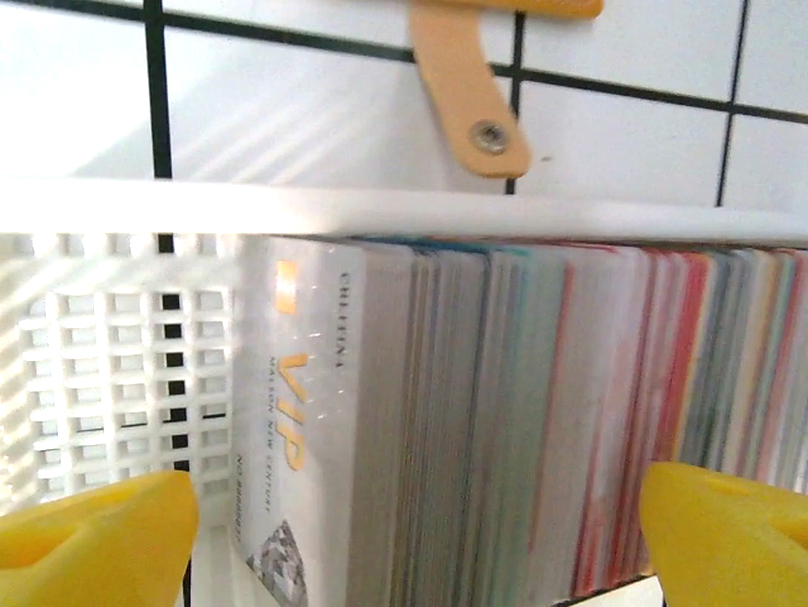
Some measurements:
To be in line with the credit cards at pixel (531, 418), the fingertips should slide 2.4 cm to the right.
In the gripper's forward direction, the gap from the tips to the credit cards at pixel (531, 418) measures 1.5 cm.
